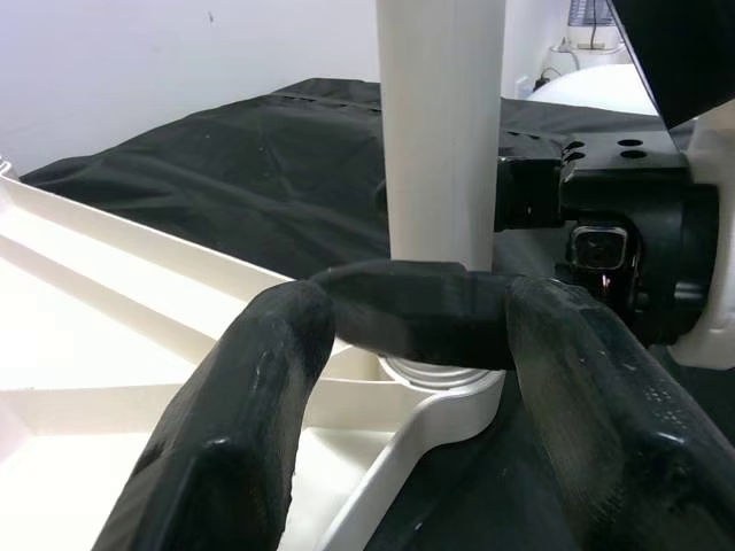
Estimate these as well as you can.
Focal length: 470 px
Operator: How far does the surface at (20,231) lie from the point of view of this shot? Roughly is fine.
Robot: 13 in.
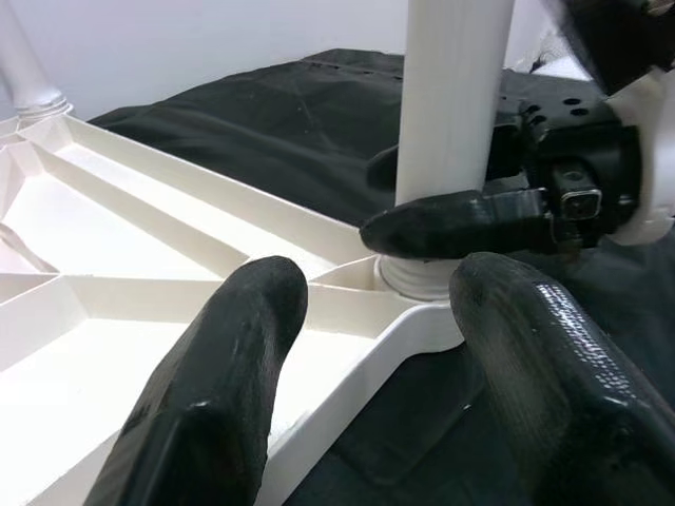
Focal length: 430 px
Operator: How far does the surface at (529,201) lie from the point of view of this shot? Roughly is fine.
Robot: 6 in.
